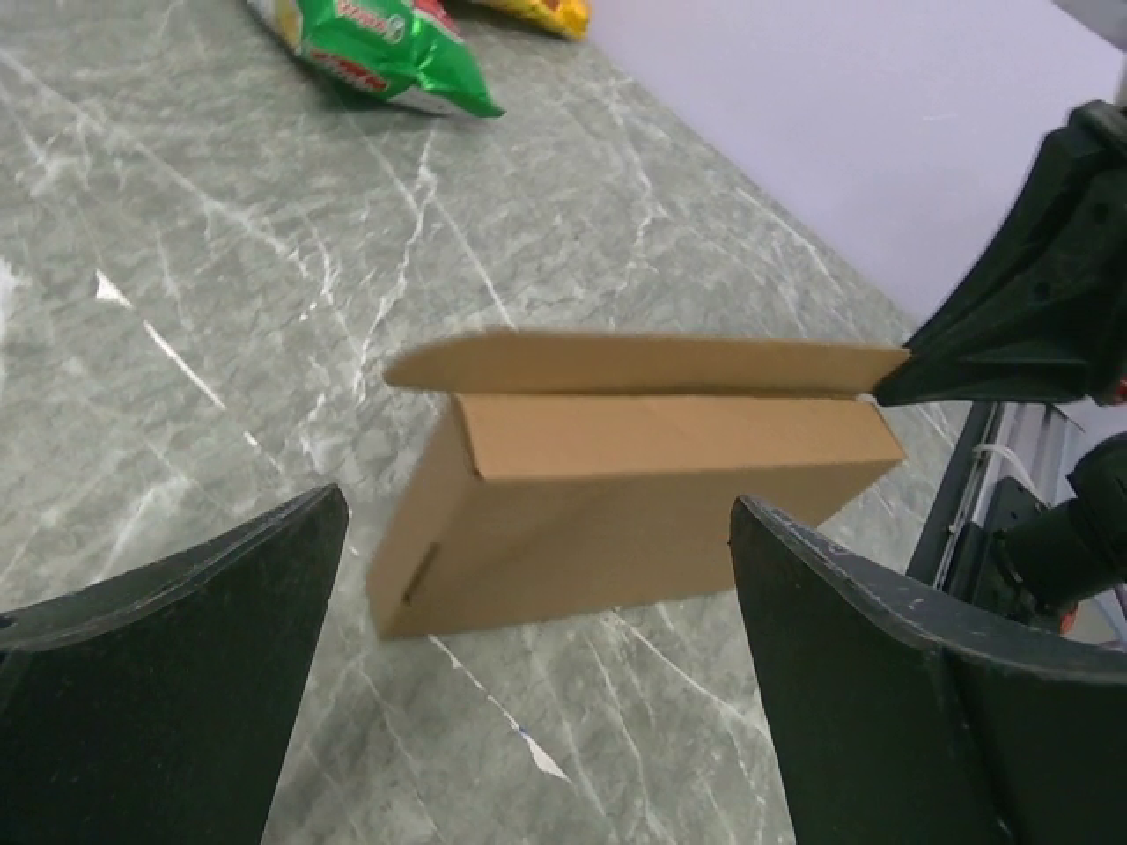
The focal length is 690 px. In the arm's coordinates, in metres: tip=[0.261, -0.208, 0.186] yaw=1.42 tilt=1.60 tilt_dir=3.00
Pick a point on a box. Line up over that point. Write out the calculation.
Box: at (585, 467)
Where the gripper would land: (377, 736)
Gap right in the image ~ 0.031 m
Gap up in the image ~ 0.050 m
Image right, in the arm's axes = (cos(yaw), sin(yaw)) = (cos(1.42), sin(1.42)) = (0.150, 0.989)
Image up, in the arm's axes = (-sin(yaw), cos(yaw)) = (-0.989, 0.150)
Move = gap right * image right + gap up * image up = 0.031 * (0.150, 0.989) + 0.050 * (-0.989, 0.150) = (-0.045, 0.038) m
Goal = tip + move = (0.261, -0.208) + (-0.045, 0.038) = (0.216, -0.170) m
Distance to move = sqrt((-0.045)**2 + 0.038**2) = 0.059 m
Already lined up (within 0.02 m)? 0.059 >= 0.02, so no
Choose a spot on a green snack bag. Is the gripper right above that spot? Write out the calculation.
Green snack bag: at (400, 51)
Where the gripper would land: (377, 736)
Gap right in the image ~ -0.078 m (measured parallel to the ground, though from here the point appears right of the landing spot)
Gap up in the image ~ 0.409 m
Image right, in the arm's axes = (cos(yaw), sin(yaw)) = (cos(1.42), sin(1.42)) = (0.150, 0.989)
Image up, in the arm's axes = (-sin(yaw), cos(yaw)) = (-0.989, 0.150)
Move = gap right * image right + gap up * image up = -0.078 * (0.150, 0.989) + 0.409 * (-0.989, 0.150) = (-0.416, -0.016) m
Goal = tip + move = (0.261, -0.208) + (-0.416, -0.016) = (-0.155, -0.224) m
Distance to move = sqrt((-0.416)**2 + (-0.016)**2) = 0.416 m
Lined up (within 0.02 m)? 0.416 >= 0.02, so no
